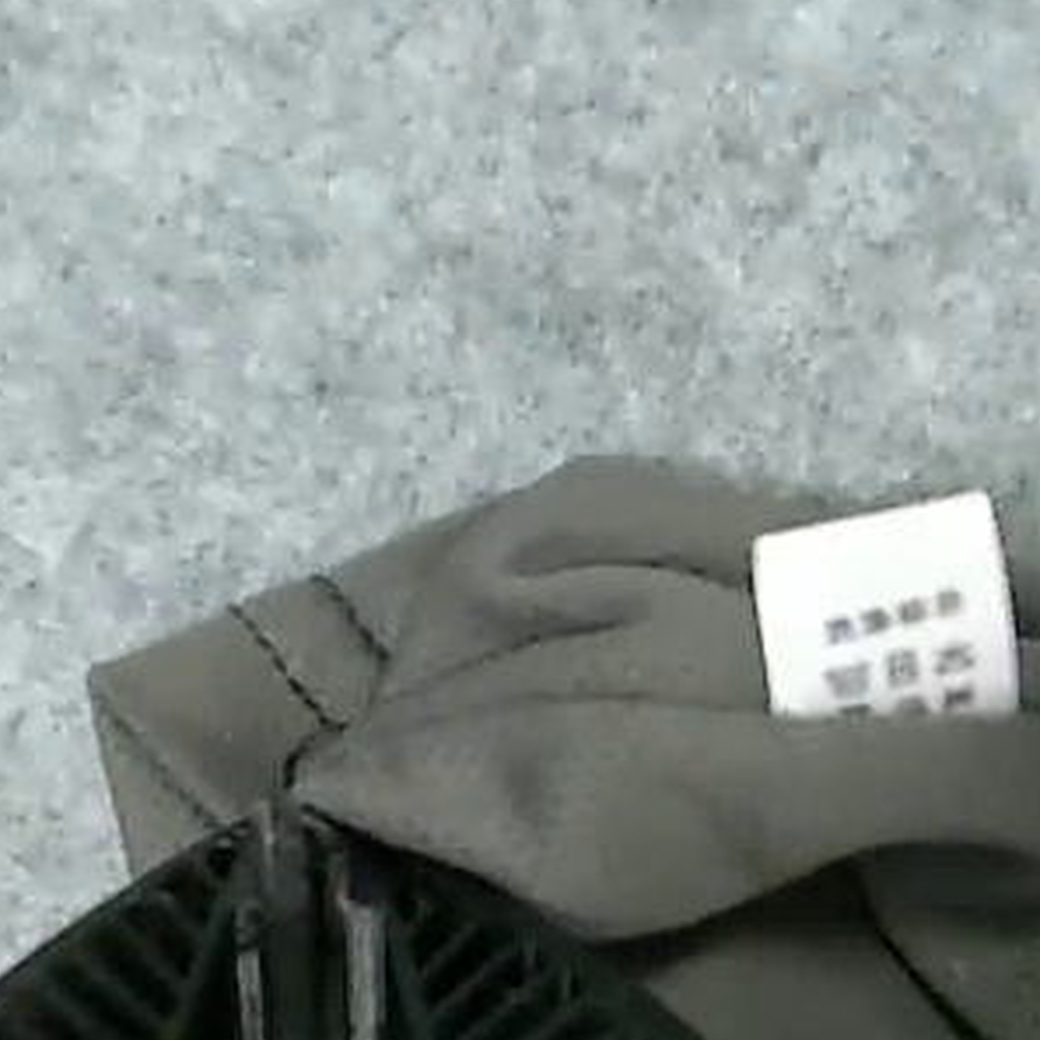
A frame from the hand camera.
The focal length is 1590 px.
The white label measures 18 mm across.
